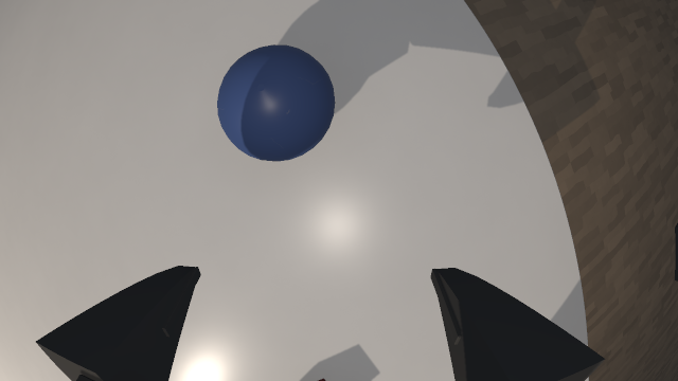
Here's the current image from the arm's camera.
(1) How much is the distance from pixel <423, 340> to the ball at <275, 103>?
[a] 17.1 centimeters
[b] 7.9 centimeters
Solution: a
(2) Order the ball at <275, 103> and pixel <379, 186> by distance to the camera: which is closest?
[a] pixel <379, 186>
[b] the ball at <275, 103>
Solution: b
(3) Depth of pixel <349, 11> from the viewer?
[a] 15.6 centimeters
[b] 24.8 centimeters
Solution: a
(4) At what distance from the camera does pixel <475, 79> appear?
[a] 9.1 centimeters
[b] 16.0 centimeters
Solution: b
